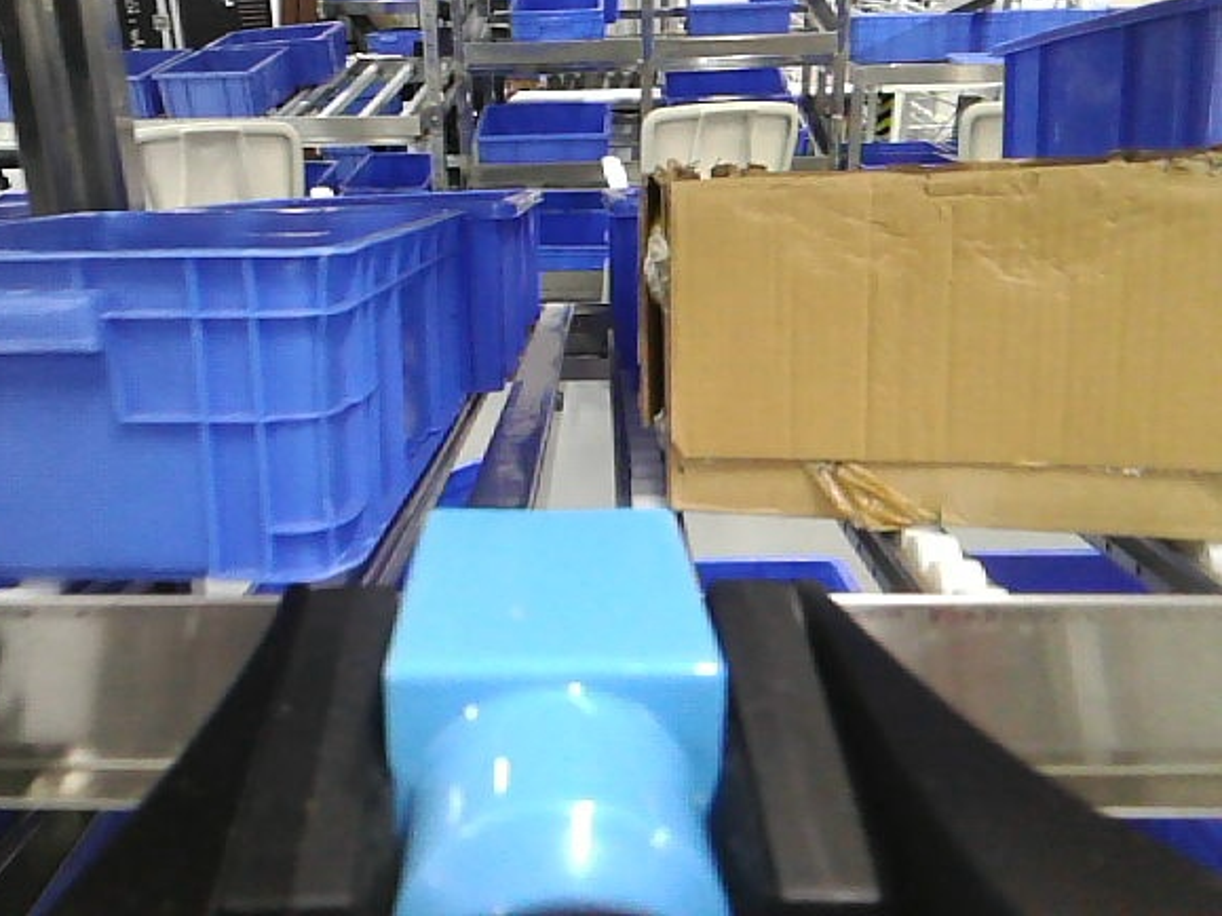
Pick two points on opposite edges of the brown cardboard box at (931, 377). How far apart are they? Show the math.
Actual size ≈ 18.0 cm
Edges: (931, 172), (931, 518)
Size in pixels = 518 - 172 = 346 px
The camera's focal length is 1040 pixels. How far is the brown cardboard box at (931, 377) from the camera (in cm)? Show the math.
Depth = focal length * actual size / size in pixels = 1040 * 18.0 / 346 = 54.1 cm
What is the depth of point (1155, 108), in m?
0.835
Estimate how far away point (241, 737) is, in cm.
8.8
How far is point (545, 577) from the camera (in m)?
0.105
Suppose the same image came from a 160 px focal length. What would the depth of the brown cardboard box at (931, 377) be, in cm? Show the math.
Depth = focal length * actual size / size in pixels = 160 * 18.0 / 346 = 8.3 cm
